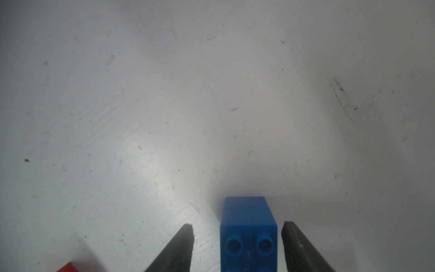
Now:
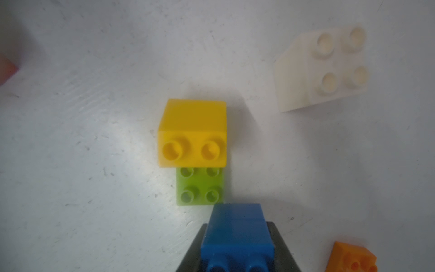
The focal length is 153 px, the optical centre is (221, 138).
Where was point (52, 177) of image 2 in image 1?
out of view
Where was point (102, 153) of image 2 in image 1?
out of view
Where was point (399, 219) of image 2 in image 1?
out of view
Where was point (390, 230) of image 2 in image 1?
out of view
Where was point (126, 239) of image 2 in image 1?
out of view
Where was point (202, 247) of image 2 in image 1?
on the gripper
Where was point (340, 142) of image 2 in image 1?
out of view
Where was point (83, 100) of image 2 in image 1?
out of view
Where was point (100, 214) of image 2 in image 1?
out of view
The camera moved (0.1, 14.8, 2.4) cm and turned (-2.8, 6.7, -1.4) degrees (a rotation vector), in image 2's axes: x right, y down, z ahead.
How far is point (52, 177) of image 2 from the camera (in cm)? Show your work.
Match in image 1: out of view, so can't triangulate
Depth by eye ≈ 9.8 cm
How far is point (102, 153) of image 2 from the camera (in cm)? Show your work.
Match in image 1: out of view, so can't triangulate
Depth by eye ≈ 10.0 cm
